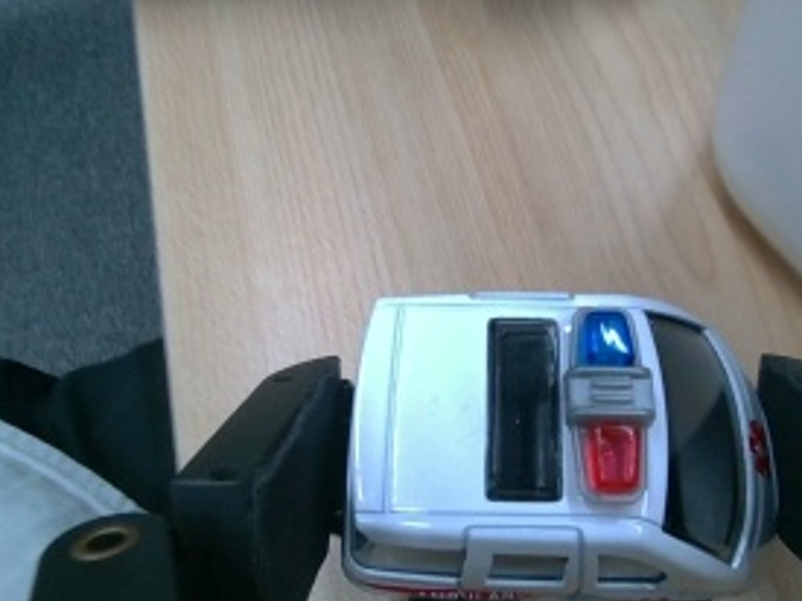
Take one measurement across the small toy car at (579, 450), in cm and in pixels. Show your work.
Actual size ≈ 5.6 cm
Edge pixels: (351, 450), (768, 450)
Size in the image = 768 − 351 = 417 px
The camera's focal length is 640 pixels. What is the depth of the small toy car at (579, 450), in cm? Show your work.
Distance from the camera = focal length × actual size / size in the image = 640 × 5.6 / 417 = 8.6 cm
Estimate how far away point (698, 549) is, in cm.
7.9
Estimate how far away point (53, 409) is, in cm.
22.6
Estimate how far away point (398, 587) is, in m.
0.081
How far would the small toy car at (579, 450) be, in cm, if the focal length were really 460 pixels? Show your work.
Distance from the camera = focal length × actual size / size in the image = 460 × 5.6 / 417 = 6.2 cm
